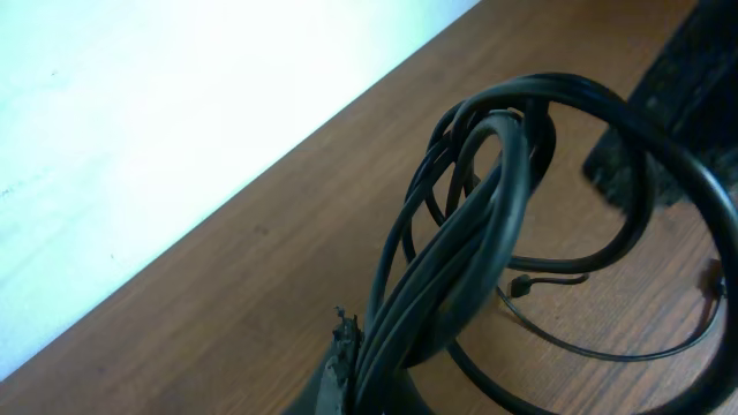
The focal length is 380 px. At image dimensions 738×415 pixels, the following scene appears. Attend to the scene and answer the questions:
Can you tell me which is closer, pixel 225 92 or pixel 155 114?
pixel 155 114

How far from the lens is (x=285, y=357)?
0.316m

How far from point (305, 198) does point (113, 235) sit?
0.656 ft

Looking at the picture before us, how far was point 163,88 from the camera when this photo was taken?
0.353 m

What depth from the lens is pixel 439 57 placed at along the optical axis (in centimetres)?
53.0

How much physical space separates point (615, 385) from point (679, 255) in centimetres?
11.8

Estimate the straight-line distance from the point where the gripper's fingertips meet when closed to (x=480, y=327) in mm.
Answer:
222

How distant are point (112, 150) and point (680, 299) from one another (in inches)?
19.17

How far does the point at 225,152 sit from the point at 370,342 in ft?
1.297

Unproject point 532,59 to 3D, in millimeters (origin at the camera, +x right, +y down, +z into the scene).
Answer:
(208, -190, 476)

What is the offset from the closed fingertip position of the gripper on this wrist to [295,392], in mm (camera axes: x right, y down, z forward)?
(-58, 113, 201)

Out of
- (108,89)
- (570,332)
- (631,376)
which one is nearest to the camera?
(631,376)

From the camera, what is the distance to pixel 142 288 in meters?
0.405

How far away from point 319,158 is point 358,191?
8.2 cm

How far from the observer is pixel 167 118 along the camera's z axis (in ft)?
1.205

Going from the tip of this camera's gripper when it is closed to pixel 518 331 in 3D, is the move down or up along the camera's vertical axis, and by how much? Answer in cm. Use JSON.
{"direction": "down", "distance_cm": 6.0}

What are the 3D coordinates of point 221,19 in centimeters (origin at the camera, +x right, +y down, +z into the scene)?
(-14.3, -18.3, 35.9)

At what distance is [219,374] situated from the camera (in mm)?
322

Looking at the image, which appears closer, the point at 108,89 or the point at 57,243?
the point at 108,89

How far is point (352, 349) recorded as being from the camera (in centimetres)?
7.6

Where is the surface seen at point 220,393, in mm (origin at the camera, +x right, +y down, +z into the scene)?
(-125, 155, 311)

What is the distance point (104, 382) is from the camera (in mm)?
346

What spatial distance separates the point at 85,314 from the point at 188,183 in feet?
0.585

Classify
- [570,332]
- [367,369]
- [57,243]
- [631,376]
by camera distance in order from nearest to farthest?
[367,369] → [631,376] → [570,332] → [57,243]

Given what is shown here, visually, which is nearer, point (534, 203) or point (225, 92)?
point (534, 203)

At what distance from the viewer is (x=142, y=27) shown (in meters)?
0.320

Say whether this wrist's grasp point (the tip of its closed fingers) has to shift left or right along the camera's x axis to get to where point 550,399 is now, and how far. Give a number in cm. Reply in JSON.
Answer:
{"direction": "right", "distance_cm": 12.3}
